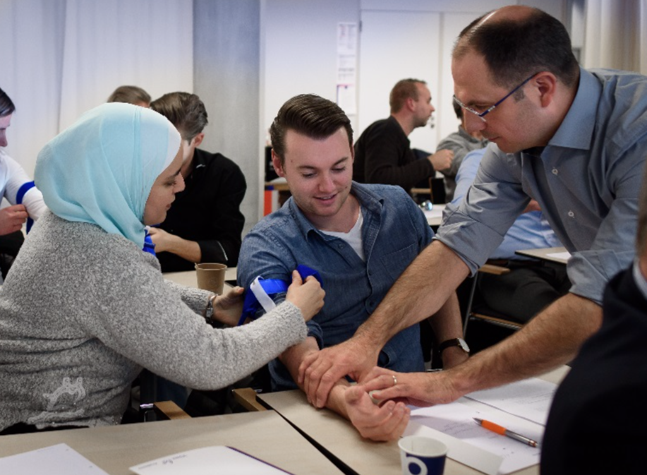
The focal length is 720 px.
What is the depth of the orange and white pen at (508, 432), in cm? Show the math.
Edges: (473, 419), (538, 445)
True size across the view: about 14.7 cm
Size in the image = sqrt((538 - 473)^2 + (445 - 419)^2) = 70 px
Distance = focal length * true size / size in the image = 720 * 14.7 / 70 = 151.2 cm
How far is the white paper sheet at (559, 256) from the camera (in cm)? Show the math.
Edges: (548, 257), (570, 255)
True size across the view: about 11.6 cm
Size in the image = sqrt((570 - 548)^2 + (257 - 255)^2) = 22 px
Distance = focal length * true size / size in the image = 720 * 11.6 / 22 = 379.6 cm
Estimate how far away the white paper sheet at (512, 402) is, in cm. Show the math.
Edges: (465, 395), (545, 422)
True size across the view: about 20.5 cm
Size in the image = sqrt((545 - 465)^2 + (422 - 395)^2) = 84 px
Distance = focal length * true size / size in the image = 720 * 20.5 / 84 = 175.7 cm
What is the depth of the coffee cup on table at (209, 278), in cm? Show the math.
Edges: (216, 263), (216, 294)
True size across the view: about 11.6 cm
Size in the image = 294 - 263 = 31 px
Distance = focal length * true size / size in the image = 720 * 11.6 / 31 = 269.4 cm
